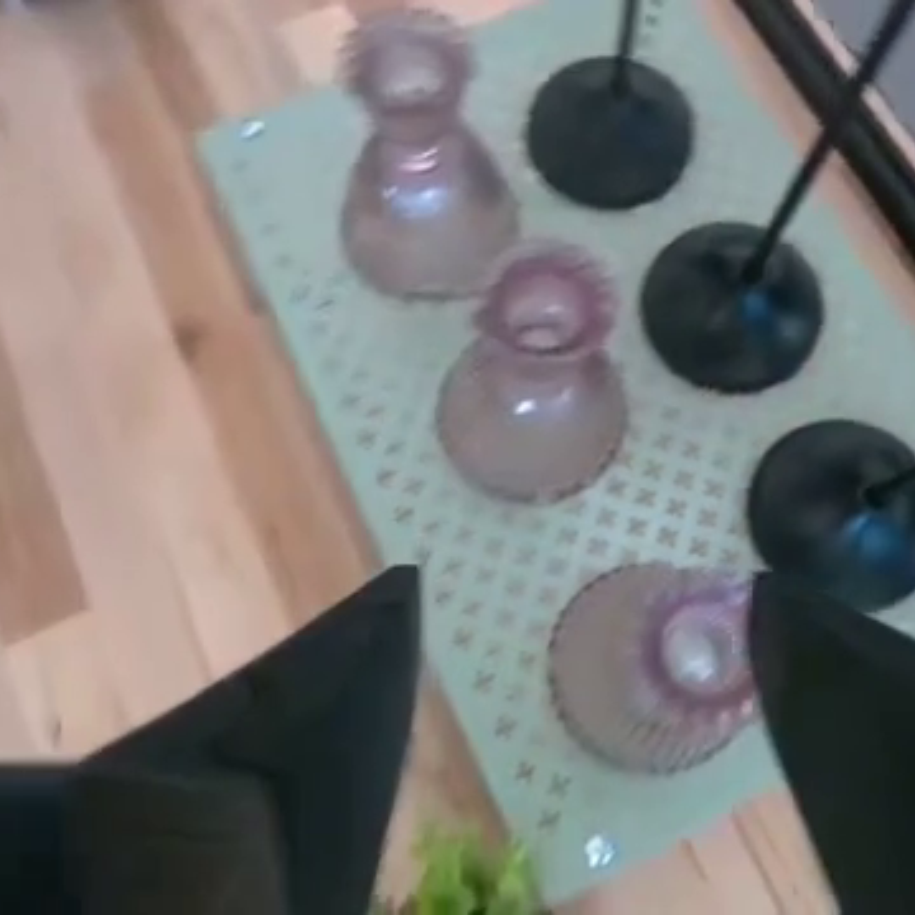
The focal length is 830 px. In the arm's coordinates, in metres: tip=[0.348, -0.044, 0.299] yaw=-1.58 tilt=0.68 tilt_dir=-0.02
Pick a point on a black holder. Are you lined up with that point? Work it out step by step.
Black holder: pixel (850, 545)
Spot straight below the gripper: (538, 688)
Gap right in the picture: about 0.106 m
Gap up in the picture: about 0.046 m
Picture right, in the arm's axes = (cos(yaw), sin(yaw)) = (cos(-1.58), sin(-1.58)) = (-0.009, -1.000)
Picture up, in the arm's axes = (-sin(yaw), cos(yaw)) = (1.000, -0.009)
Move = gap right * picture right + gap up * picture up = 0.106 * (-0.009, -1.000) + 0.046 * (1.000, -0.009) = (0.045, -0.106) m
Goal = tip + move = (0.348, -0.044) + (0.045, -0.106) = (0.393, -0.150) m
Length of the move = sqrt(0.045^2 + (-0.106)^2) = 0.115 m
Lined up (within 0.02 m)? 0.115 >= 0.02, so no
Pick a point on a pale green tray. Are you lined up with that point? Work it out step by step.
Pale green tray: pixel (512, 557)
Spot straight below the gripper: (538, 688)
Gap right in the picture: about -0.008 m
Gap up in the picture: about 0.044 m
Picture right, in the arm's axes = (cos(yaw), sin(yaw)) = (cos(-1.58), sin(-1.58)) = (-0.009, -1.000)
Picture up, in the arm's axes = (-sin(yaw), cos(yaw)) = (1.000, -0.009)
Move = gap right * picture right + gap up * picture up = -0.008 * (-0.009, -1.000) + 0.044 * (1.000, -0.009) = (0.044, 0.008) m
Goal = tip + move = (0.348, -0.044) + (0.044, 0.008) = (0.392, -0.036) m
Length of the move = sqrt(0.044^2 + 0.008^2) = 0.045 m
Lined up (within 0.02 m)? 0.045 >= 0.02, so no
